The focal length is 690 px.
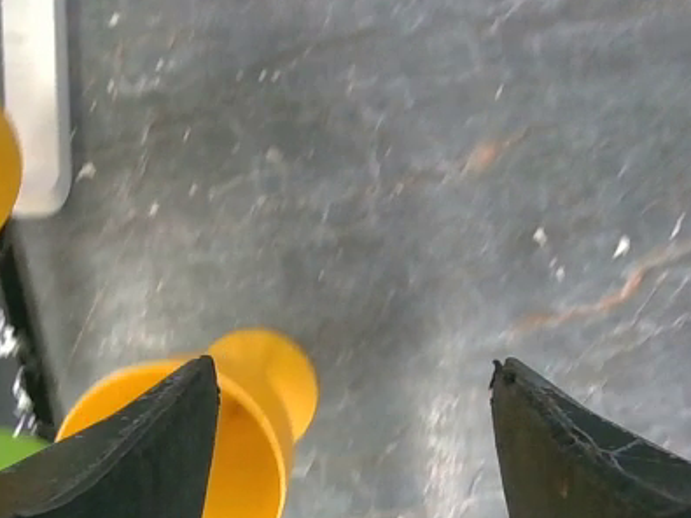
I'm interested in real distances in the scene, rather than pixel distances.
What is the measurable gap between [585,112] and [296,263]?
187 millimetres

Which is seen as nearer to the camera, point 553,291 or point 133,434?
point 133,434

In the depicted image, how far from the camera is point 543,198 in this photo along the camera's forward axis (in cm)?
39.4

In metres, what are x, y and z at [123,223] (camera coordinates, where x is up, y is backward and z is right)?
(0.021, -0.407, -0.131)

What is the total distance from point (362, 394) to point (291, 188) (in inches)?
5.01

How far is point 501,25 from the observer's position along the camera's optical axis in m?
0.40

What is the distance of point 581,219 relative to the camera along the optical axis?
1.285 feet

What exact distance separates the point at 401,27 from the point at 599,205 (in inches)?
6.03

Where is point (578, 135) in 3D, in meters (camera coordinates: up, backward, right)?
(0.070, -0.393, 0.134)

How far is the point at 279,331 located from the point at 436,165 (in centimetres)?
13.3

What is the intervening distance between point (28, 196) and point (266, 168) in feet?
0.43

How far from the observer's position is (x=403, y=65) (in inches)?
15.77

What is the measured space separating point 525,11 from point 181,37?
20.0cm

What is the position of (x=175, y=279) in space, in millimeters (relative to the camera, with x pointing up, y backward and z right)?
(-12, -404, -100)

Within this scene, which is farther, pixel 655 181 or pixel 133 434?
pixel 655 181

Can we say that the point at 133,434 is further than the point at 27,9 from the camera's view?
No

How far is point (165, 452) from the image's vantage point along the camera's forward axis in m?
0.11

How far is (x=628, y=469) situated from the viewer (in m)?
0.09

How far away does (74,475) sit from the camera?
0.09 metres

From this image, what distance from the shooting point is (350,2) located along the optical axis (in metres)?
0.40

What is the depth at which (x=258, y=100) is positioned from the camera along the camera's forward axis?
0.41 meters
